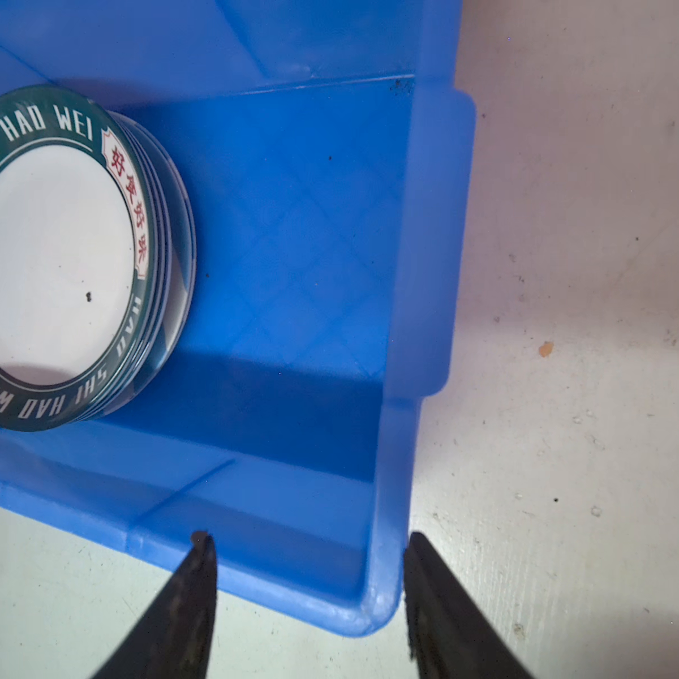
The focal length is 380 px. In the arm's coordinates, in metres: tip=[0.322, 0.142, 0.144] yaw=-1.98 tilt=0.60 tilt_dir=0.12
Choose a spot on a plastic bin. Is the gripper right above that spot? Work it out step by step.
Plastic bin: pixel (319, 235)
Going straight down, the gripper lands at: (382, 442)
Gap right in the picture: about -0.036 m
Gap up in the picture: about 0.112 m
Picture right, in the arm's axes = (cos(yaw), sin(yaw)) = (cos(-1.98), sin(-1.98)) = (-0.398, -0.917)
Picture up, in the arm's axes = (-sin(yaw), cos(yaw)) = (0.917, -0.398)
Move = gap right * picture right + gap up * picture up = -0.036 * (-0.398, -0.917) + 0.112 * (0.917, -0.398) = (0.117, -0.012) m
New position = tip + move = (0.322, 0.142) + (0.117, -0.012) = (0.439, 0.130) m
Length of the move = sqrt(0.117^2 + (-0.012)^2) = 0.118 m
Lined up (within 0.02 m)? 0.118 >= 0.02, so no
